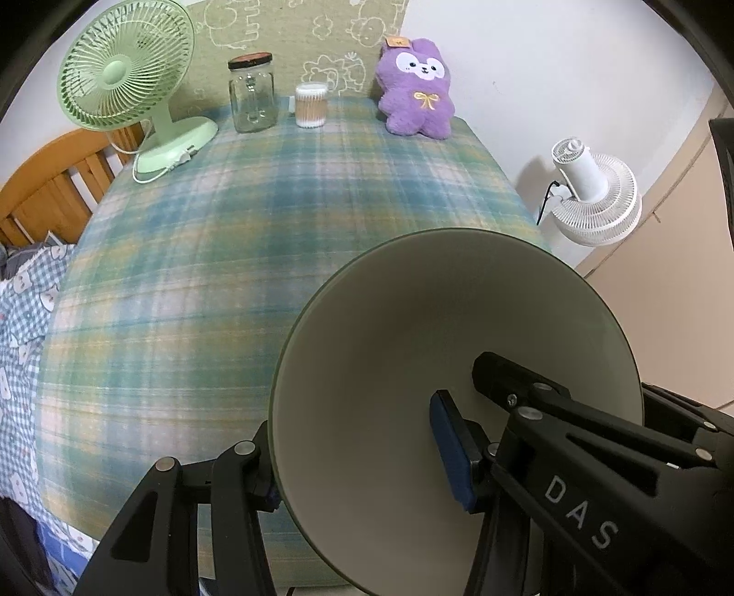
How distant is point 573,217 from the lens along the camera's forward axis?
0.53m

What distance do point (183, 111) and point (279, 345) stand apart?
1.908 ft

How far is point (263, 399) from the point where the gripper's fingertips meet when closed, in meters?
0.12

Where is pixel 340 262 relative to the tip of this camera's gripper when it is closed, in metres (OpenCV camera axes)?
(-0.029, -0.090, 0.140)

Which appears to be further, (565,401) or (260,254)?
(260,254)

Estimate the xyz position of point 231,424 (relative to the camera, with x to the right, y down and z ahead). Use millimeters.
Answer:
(-109, 83, 194)

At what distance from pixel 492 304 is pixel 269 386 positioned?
17.7 centimetres

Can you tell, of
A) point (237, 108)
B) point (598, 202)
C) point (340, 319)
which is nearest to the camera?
point (340, 319)

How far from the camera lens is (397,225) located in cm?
30.3

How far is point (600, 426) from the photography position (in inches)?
2.00

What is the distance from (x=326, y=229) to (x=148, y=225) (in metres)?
0.24

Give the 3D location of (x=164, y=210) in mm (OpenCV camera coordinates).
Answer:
(-270, -144, 278)

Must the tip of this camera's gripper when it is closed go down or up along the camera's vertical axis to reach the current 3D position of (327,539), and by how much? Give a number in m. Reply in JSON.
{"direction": "down", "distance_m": 0.023}

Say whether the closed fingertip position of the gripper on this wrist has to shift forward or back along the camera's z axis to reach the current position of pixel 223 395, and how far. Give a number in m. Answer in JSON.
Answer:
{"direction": "forward", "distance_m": 0.071}

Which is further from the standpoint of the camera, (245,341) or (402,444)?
(245,341)

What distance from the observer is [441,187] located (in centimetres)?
34.8

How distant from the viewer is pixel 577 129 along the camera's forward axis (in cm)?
48.5

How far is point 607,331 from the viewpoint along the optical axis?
80 millimetres

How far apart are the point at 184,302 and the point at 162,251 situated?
86 millimetres

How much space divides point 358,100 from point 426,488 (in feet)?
2.03

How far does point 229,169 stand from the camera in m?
0.32

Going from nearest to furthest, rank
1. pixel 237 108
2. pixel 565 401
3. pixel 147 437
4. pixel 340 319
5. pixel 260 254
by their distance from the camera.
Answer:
pixel 565 401, pixel 340 319, pixel 147 437, pixel 260 254, pixel 237 108

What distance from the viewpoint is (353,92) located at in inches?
17.27

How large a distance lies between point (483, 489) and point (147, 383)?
0.27m

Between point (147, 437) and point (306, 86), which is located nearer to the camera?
point (147, 437)

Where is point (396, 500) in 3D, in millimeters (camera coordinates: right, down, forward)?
(10, 68, 90)

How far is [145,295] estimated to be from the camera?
22.6 cm
